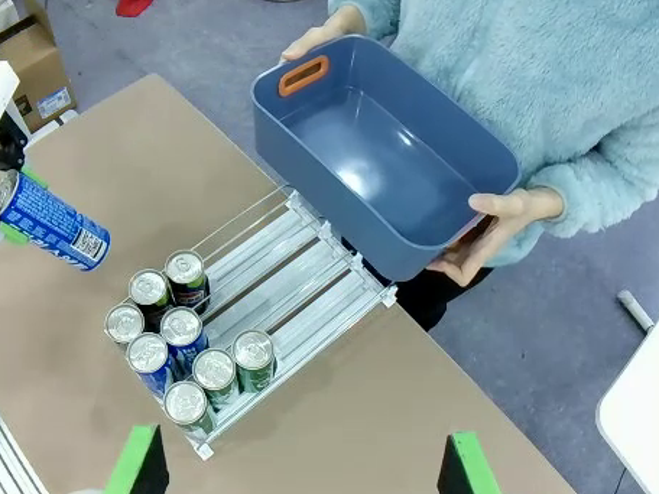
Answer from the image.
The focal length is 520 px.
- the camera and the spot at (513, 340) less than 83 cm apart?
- No
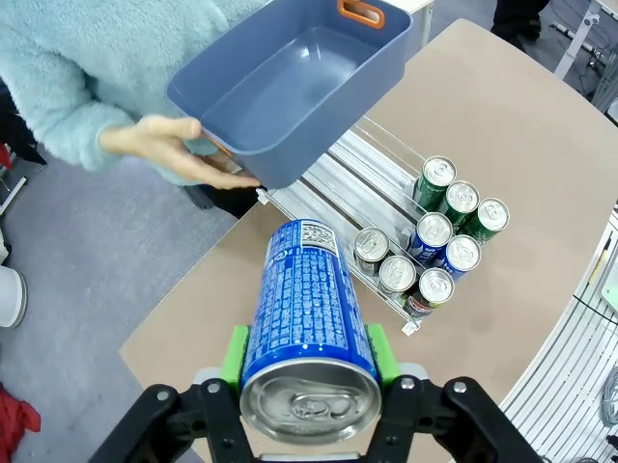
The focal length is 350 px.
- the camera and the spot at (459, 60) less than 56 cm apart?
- No
